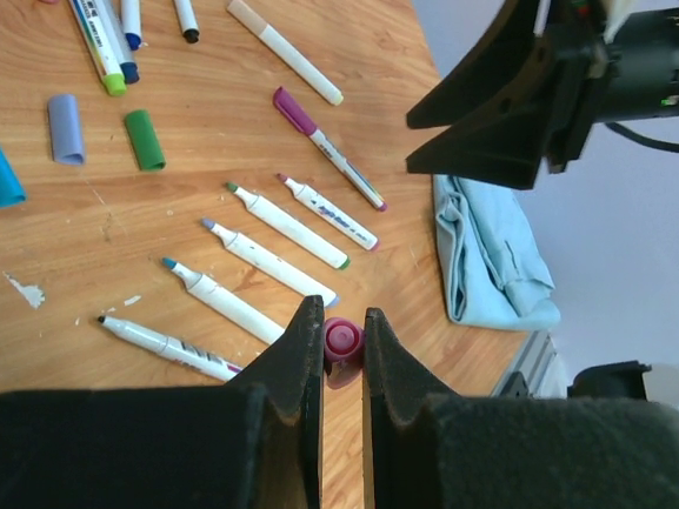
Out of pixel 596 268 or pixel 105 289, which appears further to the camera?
pixel 596 268

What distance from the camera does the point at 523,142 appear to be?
0.266 metres

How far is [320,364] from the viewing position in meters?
0.100

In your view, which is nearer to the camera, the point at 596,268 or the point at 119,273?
the point at 119,273

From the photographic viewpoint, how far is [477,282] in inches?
19.30

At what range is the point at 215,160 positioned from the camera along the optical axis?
285 mm

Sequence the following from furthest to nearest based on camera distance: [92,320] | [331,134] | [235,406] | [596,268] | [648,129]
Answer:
1. [596,268]
2. [648,129]
3. [331,134]
4. [92,320]
5. [235,406]

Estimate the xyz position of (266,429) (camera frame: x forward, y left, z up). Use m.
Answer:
(0.043, 0.007, -0.016)

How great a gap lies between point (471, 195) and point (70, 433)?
0.558 m

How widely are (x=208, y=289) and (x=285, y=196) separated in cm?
10.9

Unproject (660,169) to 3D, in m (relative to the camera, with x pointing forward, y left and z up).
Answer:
(0.621, -0.444, 0.117)

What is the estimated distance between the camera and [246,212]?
0.960ft

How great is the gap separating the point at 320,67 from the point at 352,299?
0.715 ft

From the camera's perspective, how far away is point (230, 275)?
0.267 m

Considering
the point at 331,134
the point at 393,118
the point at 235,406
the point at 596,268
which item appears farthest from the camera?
the point at 596,268

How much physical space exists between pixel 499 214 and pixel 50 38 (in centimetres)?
51.8

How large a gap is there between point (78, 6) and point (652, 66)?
0.292 m

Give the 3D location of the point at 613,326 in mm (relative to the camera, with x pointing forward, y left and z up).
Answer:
(697, -425, -111)

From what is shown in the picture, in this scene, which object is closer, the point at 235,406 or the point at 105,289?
the point at 235,406

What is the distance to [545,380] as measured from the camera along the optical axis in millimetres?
661

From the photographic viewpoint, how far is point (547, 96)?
0.756 ft

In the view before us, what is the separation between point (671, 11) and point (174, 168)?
0.277 m

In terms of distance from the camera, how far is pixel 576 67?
0.209 m
